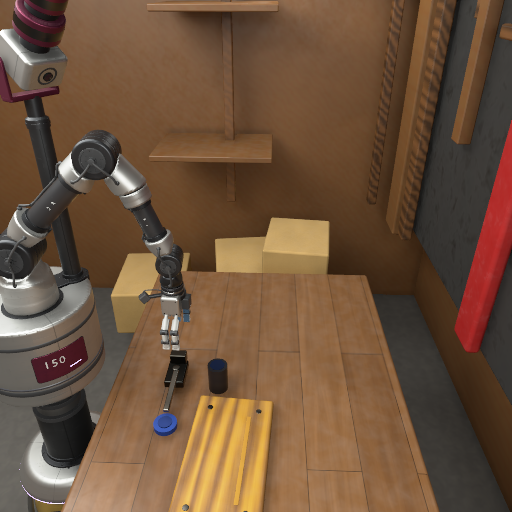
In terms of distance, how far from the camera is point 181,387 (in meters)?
1.407

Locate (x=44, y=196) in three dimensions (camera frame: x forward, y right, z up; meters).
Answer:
(1.130, -0.515, 0.145)

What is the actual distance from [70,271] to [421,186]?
1623 mm

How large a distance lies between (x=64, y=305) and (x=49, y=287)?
6.6 cm

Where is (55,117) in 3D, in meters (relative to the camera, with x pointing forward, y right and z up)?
(2.615, -1.130, 0.780)

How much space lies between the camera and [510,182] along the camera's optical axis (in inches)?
50.71

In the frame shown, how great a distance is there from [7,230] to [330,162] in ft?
6.274

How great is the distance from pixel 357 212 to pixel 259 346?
149.5 cm

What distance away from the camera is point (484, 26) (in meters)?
1.479

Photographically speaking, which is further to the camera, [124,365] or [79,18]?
[79,18]

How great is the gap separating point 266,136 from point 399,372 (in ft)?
4.817

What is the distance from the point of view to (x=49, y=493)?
1504mm

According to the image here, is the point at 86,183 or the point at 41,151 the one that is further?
the point at 41,151

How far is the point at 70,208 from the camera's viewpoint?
2896 mm

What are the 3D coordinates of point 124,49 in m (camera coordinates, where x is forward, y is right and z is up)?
(2.423, -0.687, 1.078)

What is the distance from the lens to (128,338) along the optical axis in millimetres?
2729

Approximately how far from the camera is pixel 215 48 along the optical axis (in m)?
2.404

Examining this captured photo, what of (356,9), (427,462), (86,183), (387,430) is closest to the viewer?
(86,183)

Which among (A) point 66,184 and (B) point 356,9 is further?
(B) point 356,9

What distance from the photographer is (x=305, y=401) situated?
138.4 centimetres

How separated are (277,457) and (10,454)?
1.454 metres

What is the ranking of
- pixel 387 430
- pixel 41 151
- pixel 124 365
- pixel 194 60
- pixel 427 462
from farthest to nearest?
pixel 194 60, pixel 427 462, pixel 124 365, pixel 387 430, pixel 41 151

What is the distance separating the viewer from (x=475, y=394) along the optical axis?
2159mm
